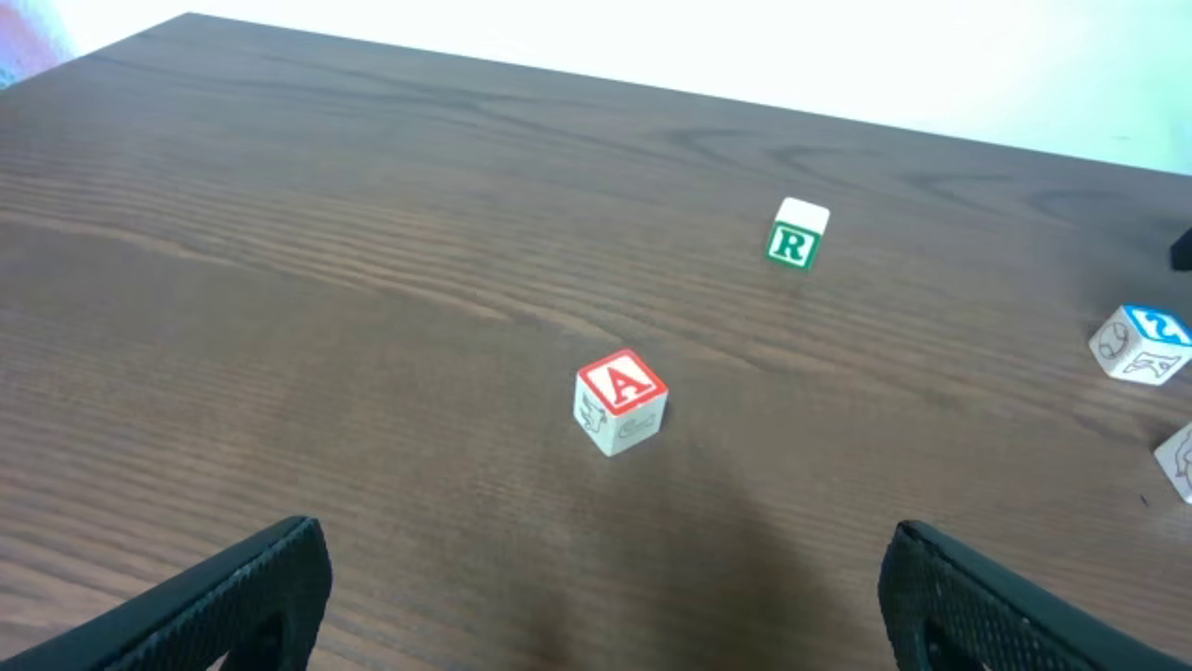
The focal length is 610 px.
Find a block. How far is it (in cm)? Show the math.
Position in the image: (623, 392)
Endpoints: (600, 360), (640, 440)
Size in pixels = sqrt((640 - 600)^2 + (440 - 360)^2) = 89 px
True size: about 4.0 cm
Distance = focal length * true size / size in pixels = 610 * 4.0 / 89 = 27.4 cm
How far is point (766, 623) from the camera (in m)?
0.225
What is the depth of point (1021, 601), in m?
0.068
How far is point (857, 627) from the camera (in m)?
0.227
